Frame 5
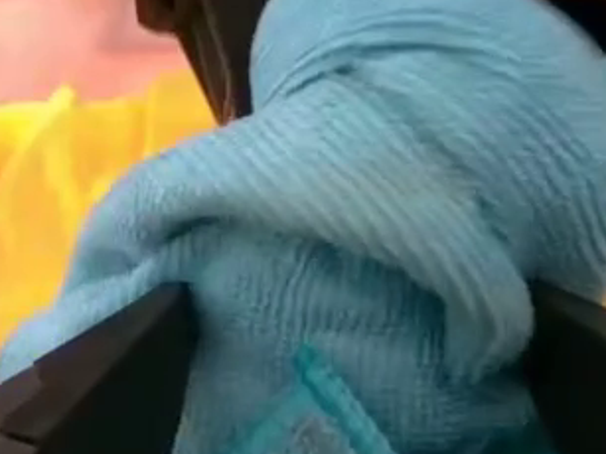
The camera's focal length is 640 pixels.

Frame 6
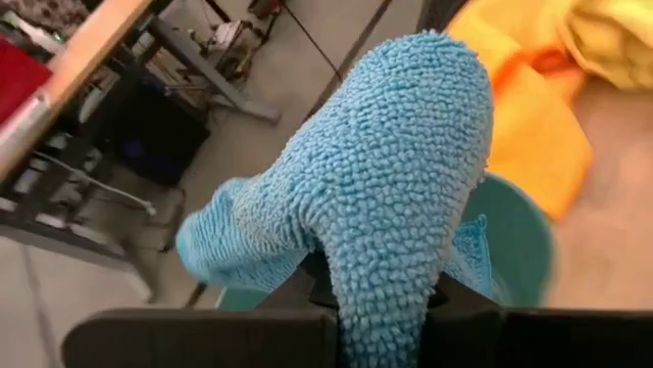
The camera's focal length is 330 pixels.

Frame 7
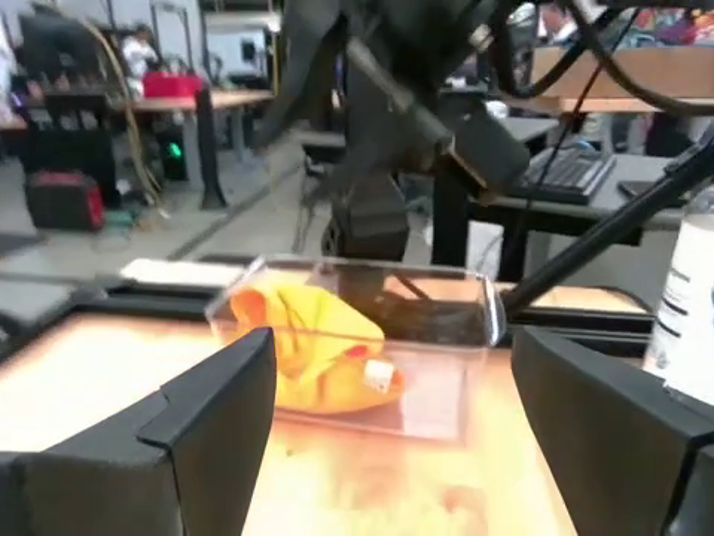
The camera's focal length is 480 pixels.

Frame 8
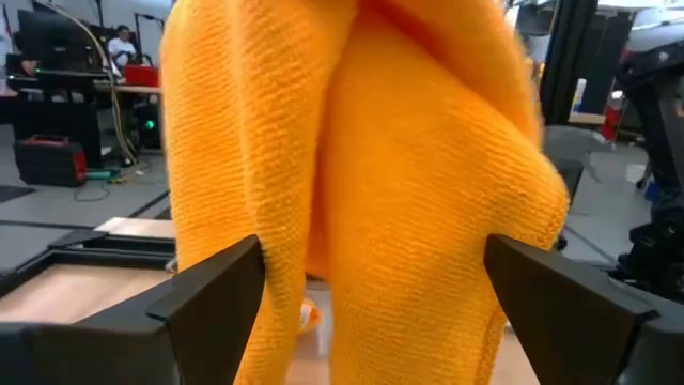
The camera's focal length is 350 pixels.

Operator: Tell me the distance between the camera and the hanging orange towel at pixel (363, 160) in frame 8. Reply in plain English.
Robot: The z-distance from the camera to the hanging orange towel at pixel (363, 160) in frame 8 is 4.2 inches.
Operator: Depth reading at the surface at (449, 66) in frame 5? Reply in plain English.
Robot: Relative to the camera, the surface at (449, 66) in frame 5 sits at a depth of 3.8 inches.
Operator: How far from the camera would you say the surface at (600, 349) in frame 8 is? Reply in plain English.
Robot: In camera coordinates, the surface at (600, 349) in frame 8 has a depth of 2.6 inches.
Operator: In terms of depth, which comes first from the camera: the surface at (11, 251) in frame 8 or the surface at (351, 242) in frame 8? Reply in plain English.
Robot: From the camera's viewpoint, the closer of the surface at (11, 251) in frame 8 and the surface at (351, 242) in frame 8 is the surface at (351, 242) in frame 8.
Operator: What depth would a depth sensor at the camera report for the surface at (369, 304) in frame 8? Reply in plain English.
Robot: Seen from the camera, the surface at (369, 304) in frame 8 lies at a depth of 4.3 inches.
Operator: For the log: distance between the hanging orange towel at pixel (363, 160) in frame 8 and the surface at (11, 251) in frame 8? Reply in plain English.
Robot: The real-world distance between the hanging orange towel at pixel (363, 160) in frame 8 and the surface at (11, 251) in frame 8 is approximately 114.2 inches.
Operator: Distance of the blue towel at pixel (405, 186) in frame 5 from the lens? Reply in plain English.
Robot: Seen from the camera, the blue towel at pixel (405, 186) in frame 5 lies at a depth of 3.6 inches.
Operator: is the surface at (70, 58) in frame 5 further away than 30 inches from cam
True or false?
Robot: False.
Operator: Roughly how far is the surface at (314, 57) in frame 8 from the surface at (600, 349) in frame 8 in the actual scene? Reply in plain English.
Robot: Straight-line distance, the surface at (314, 57) in frame 8 to the surface at (600, 349) in frame 8: 3.6 inches.
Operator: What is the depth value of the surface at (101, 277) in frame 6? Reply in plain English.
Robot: The surface at (101, 277) in frame 6 is at a depth of 83.5 inches.
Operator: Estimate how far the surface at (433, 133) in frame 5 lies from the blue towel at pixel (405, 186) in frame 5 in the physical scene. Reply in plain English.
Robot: Straight-line distance, the blue towel at pixel (405, 186) in frame 5 to the surface at (433, 133) in frame 5: 0.4 inches.
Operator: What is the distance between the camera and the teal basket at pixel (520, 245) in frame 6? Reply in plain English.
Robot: Measured from the camera, the teal basket at pixel (520, 245) in frame 6 is 7.4 inches away.
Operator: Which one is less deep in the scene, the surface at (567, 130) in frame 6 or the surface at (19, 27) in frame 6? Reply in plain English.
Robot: In the depth comparison of the surface at (567, 130) in frame 6 and the surface at (19, 27) in frame 6, the closer one is the surface at (567, 130) in frame 6.
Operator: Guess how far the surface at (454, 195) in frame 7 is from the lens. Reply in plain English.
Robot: The distance between the lens and the surface at (454, 195) in frame 7 is 36.7 inches.
